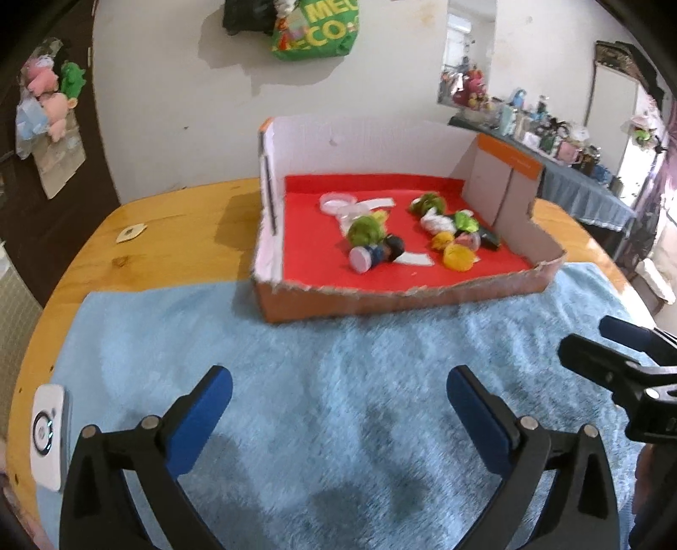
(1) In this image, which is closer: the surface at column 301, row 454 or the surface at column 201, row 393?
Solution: Going with the surface at column 201, row 393.
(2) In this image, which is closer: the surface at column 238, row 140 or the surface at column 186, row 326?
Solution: Going with the surface at column 186, row 326.
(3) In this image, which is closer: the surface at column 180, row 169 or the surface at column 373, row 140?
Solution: Going with the surface at column 373, row 140.
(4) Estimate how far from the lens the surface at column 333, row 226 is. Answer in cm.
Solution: 26.6 centimetres, roughly.
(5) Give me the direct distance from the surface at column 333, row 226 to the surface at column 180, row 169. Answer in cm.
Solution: Close to 124.7 centimetres.
